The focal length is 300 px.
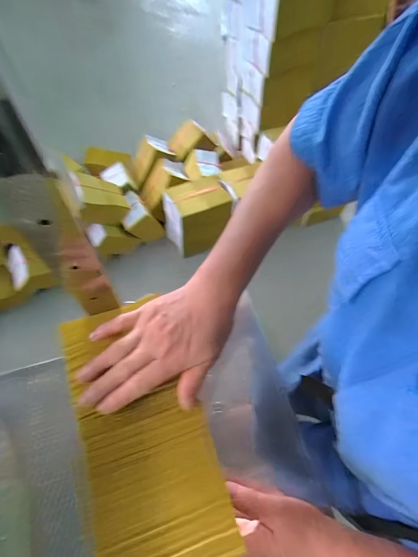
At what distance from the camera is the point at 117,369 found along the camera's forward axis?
0.299 metres

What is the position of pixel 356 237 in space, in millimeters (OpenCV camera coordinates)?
(119, -33, 241)

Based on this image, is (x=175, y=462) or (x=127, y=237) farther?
(x=127, y=237)

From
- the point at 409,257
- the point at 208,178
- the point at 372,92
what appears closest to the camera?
the point at 409,257

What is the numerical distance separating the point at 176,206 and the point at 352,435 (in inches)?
42.47

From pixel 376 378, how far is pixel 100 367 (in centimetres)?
24.7

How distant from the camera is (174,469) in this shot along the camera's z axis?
278 millimetres

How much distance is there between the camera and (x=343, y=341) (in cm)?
24.6

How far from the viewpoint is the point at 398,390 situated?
0.199 m

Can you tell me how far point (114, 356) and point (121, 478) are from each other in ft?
0.356

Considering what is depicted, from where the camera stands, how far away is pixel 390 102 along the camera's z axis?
0.764 ft

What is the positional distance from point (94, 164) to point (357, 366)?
1481mm

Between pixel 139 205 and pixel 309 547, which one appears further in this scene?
pixel 139 205

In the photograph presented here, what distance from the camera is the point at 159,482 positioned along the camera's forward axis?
273 millimetres

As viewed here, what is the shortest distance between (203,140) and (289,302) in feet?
3.068

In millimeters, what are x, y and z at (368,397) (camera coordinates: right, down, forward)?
(115, 86, 216)

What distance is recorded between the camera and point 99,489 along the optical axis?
0.267m

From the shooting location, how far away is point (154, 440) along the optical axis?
29.0 cm

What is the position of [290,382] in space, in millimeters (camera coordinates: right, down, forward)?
(171, 219, 633)

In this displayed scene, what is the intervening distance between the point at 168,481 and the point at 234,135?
1.546 meters

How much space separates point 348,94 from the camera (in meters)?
0.278

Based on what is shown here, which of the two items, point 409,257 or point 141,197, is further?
point 141,197

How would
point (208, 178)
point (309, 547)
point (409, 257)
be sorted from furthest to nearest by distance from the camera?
1. point (208, 178)
2. point (309, 547)
3. point (409, 257)
